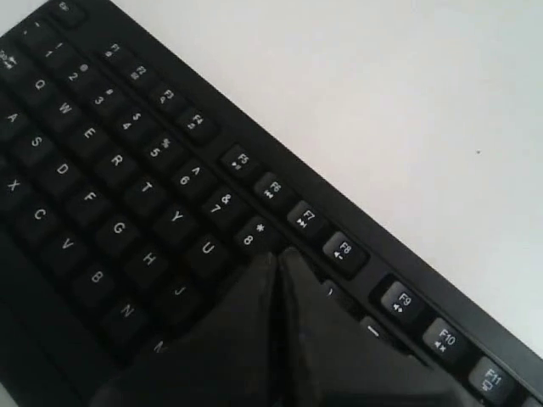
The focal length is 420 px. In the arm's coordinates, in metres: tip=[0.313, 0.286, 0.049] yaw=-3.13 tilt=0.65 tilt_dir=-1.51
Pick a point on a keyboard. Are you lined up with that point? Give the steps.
Keyboard: pixel (111, 170)
Going straight down, the gripper lands at: (276, 306)
Error right in the image ~ -0.071 m
Error up in the image ~ 0.055 m
Image right, in the arm's axes = (cos(yaw), sin(yaw)) = (cos(-3.13), sin(-3.13)) = (-1.000, -0.012)
Image up, in the arm's axes = (-sin(yaw), cos(yaw)) = (0.012, -1.000)
Move = error right * image right + error up * image up = -0.071 * (-1.000, -0.012) + 0.055 * (0.012, -1.000) = (0.072, -0.054) m
Target = tip + move = (0.313, 0.286) + (0.072, -0.054) = (0.385, 0.232) m
Length of the move = sqrt(0.072**2 + (-0.054)**2) = 0.090 m
Lined up (within 0.02 m)? 0.090 >= 0.02, so no
